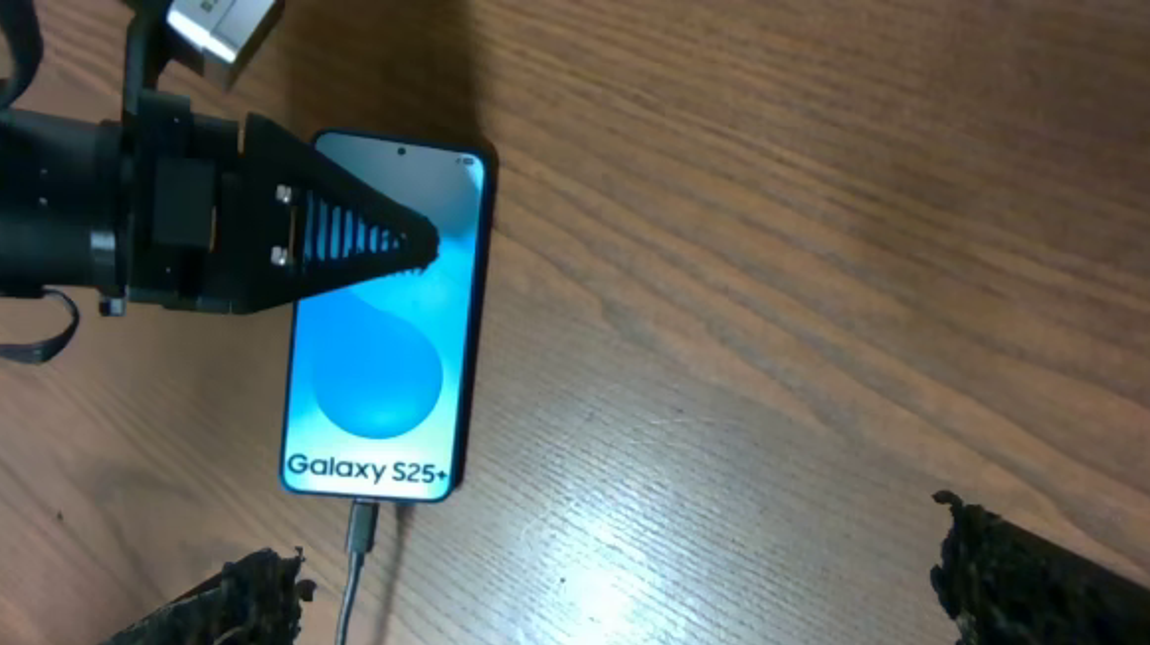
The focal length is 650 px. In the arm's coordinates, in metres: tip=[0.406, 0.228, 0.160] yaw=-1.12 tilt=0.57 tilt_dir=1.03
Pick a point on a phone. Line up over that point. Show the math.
Phone: at (384, 345)
Going straight down, the gripper lands at: (737, 457)
Offset right in the image: about -0.153 m
Offset up in the image: about 0.045 m
Image right, in the arm's axes = (cos(yaw), sin(yaw)) = (cos(-1.12), sin(-1.12)) = (0.436, -0.900)
Image up, in the arm's axes = (-sin(yaw), cos(yaw)) = (0.900, 0.436)
Move = offset right * image right + offset up * image up = -0.153 * (0.436, -0.900) + 0.045 * (0.900, 0.436) = (-0.026, 0.157) m
New position = tip + move = (0.406, 0.228) + (-0.026, 0.157) = (0.380, 0.385) m
Length of the move = sqrt((-0.026)^2 + 0.157^2) = 0.159 m
Lined up before moving (within 0.02 m)? 0.159 >= 0.02, so no
